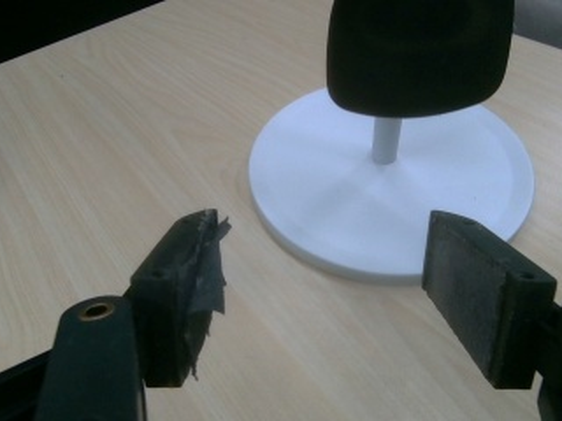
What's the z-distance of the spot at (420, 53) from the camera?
roughly 16.1 cm

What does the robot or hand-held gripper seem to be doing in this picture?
It seems to be holding its open jaws over the table, perhaps to reach for something.

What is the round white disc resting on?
The round white disc is resting on a light wood-grain tabletop.

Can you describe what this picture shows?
Two dark gripper jaws are spread apart above a light wood-grain table, with a round white disc that has a short post and a black object above it.

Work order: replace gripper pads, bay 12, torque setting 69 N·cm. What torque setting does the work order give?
The work order gives a torque setting of 69 N·cm.

